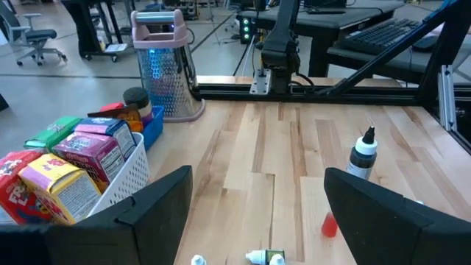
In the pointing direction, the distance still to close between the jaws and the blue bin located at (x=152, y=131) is 381 mm.
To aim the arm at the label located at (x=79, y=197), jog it 191 mm to the left and 104 mm down.
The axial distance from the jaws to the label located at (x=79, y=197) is 132 mm.
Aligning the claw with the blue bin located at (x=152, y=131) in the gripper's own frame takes 192 mm to the left and 110 mm down.
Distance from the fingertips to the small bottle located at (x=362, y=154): 291 mm.
